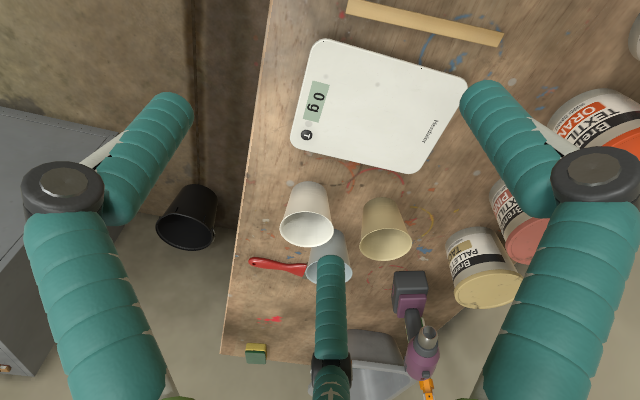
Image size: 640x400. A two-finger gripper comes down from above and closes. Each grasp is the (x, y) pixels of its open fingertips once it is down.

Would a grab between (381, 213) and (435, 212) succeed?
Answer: No

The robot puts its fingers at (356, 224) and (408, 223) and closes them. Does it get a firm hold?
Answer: Yes

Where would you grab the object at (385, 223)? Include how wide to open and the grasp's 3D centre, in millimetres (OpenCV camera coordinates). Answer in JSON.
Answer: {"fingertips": [[356, 221], [408, 216]], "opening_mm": 89, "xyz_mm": [107, 32, 572]}

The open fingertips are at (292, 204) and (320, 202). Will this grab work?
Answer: No

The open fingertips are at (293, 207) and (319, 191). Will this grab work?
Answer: No

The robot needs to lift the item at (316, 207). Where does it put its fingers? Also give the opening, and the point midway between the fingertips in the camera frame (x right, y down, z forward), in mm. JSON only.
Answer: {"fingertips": [[280, 206], [333, 201]], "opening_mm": 89, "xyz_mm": [-22, 6, 550]}

